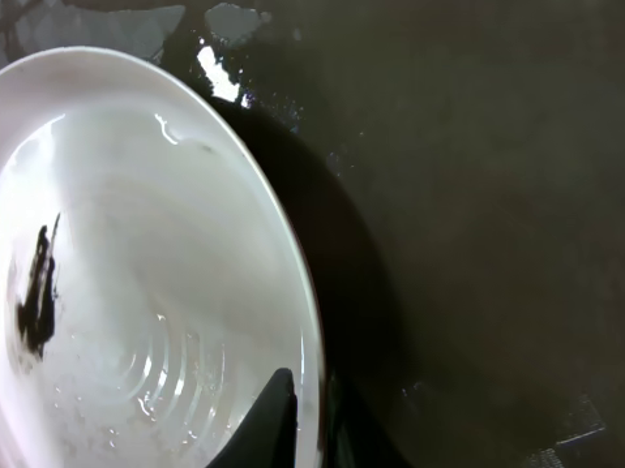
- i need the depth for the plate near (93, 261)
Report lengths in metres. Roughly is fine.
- roughly 0.14 metres
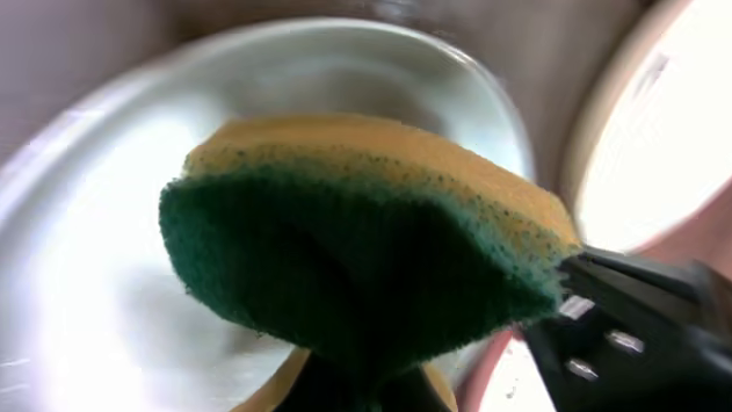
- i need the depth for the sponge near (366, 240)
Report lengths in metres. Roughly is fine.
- roughly 0.06 metres
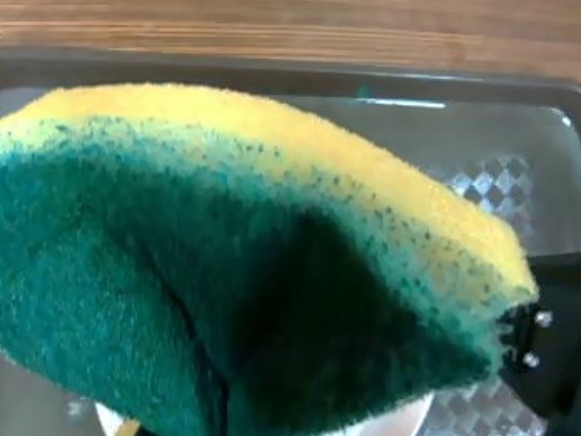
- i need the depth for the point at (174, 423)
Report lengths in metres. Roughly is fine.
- roughly 0.06 metres
